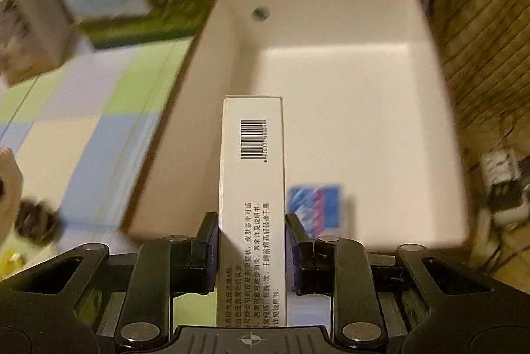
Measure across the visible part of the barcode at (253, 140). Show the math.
Real span ≈ 1.5 cm
Edges: (253, 119), (253, 158)
Span in pixels = 158 - 119 = 39 px
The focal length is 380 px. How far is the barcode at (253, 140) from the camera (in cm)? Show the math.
Distance from the camera = focal length * real span / span in pixels = 380 * 1.5 / 39 = 14.6 cm
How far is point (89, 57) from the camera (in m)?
0.642
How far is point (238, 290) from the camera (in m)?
0.118
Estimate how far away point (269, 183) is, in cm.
13.4
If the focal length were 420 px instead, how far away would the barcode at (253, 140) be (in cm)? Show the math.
Distance from the camera = focal length * real span / span in pixels = 420 * 1.5 / 39 = 16.2 cm
